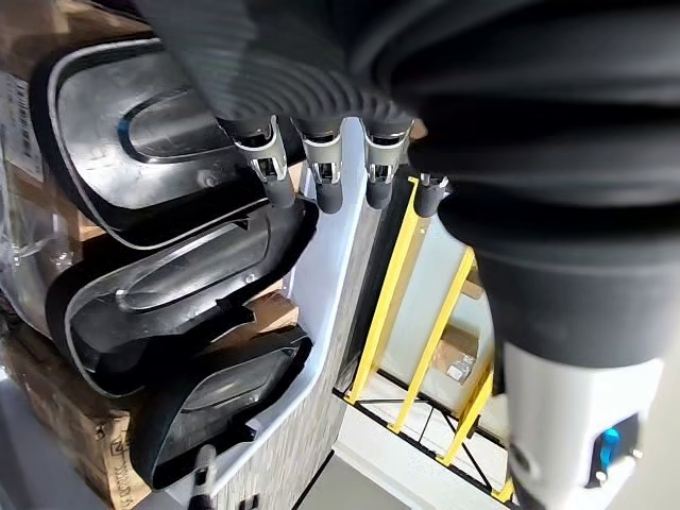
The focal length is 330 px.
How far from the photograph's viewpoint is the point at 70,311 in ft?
0.861

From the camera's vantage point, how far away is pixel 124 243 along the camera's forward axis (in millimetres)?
268

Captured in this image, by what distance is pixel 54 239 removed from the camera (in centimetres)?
29.8

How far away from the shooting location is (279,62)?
0.074m

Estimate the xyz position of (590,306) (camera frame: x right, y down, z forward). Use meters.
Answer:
(0.038, 0.005, 0.053)

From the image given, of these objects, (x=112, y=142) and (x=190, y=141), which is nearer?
(x=112, y=142)

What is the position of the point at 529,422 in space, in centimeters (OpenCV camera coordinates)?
(3.7, 3.0, 6.8)

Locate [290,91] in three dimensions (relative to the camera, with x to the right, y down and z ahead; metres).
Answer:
(-0.014, -0.046, 0.084)

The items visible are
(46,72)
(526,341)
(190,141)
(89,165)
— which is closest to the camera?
(526,341)

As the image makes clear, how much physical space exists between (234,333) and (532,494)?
417 mm

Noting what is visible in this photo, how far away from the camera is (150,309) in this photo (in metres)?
0.355

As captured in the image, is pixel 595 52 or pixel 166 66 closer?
pixel 595 52

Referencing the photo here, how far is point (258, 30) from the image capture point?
66 mm

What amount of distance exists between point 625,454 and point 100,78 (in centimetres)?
34.9

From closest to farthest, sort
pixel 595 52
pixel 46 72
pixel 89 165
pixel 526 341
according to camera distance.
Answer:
pixel 595 52 < pixel 526 341 < pixel 46 72 < pixel 89 165

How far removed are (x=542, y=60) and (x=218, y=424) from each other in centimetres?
50.9

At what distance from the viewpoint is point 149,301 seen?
35.0 cm

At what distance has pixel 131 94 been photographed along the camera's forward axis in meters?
0.270

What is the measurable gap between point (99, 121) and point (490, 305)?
322 millimetres

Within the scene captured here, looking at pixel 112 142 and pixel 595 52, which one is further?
pixel 112 142

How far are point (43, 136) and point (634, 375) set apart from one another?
1.073 ft

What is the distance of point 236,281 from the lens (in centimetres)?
43.7
